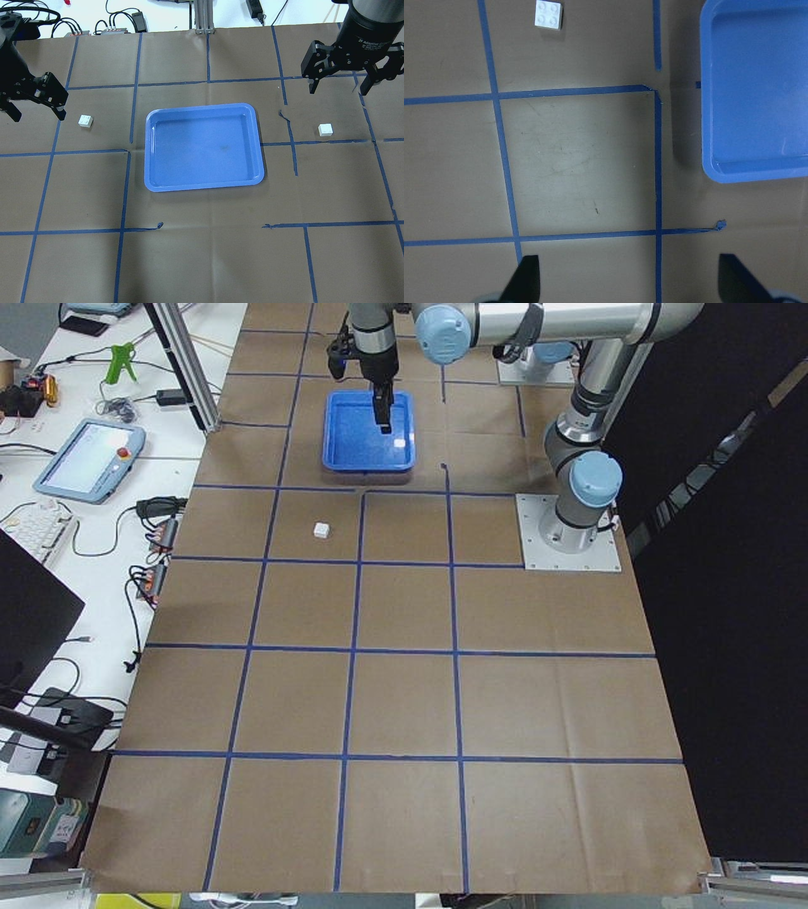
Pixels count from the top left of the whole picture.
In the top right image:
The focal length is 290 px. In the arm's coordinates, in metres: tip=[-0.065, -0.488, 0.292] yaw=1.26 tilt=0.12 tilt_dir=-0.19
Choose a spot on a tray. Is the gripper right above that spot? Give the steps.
Tray: pixel (758, 95)
Spot straight below the gripper: (613, 145)
Gap right in the image ≈ 0.217 m
Gap up in the image ≈ 0.074 m
Image right, in the arm's axes = (cos(yaw), sin(yaw)) = (cos(1.26), sin(1.26)) = (0.306, 0.952)
Image up, in the arm's axes = (-sin(yaw), cos(yaw)) = (-0.952, 0.306)
Move = gap right × image right + gap up × image up = 0.217 × (0.306, 0.952) + 0.074 × (-0.952, 0.306) = (-0.004, 0.229) m
New position = tip + move = (-0.065, -0.488) + (-0.004, 0.229) = (-0.069, -0.259) m
Length of the move = √((-0.004)² + 0.229²) = 0.229 m
Lined up (within 0.02 m)? 0.229 ≥ 0.02, so no
